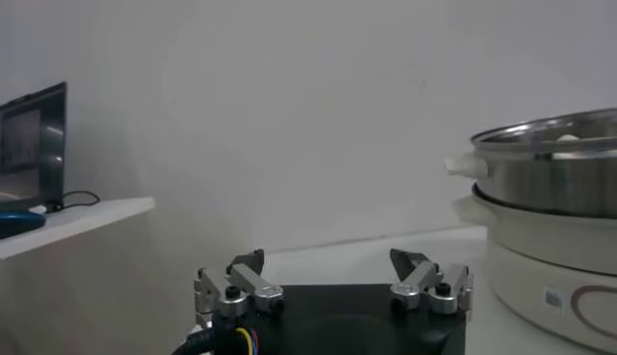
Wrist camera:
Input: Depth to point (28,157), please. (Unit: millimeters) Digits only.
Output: 670
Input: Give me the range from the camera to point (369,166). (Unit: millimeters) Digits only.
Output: 701
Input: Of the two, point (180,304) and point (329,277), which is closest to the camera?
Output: point (329,277)
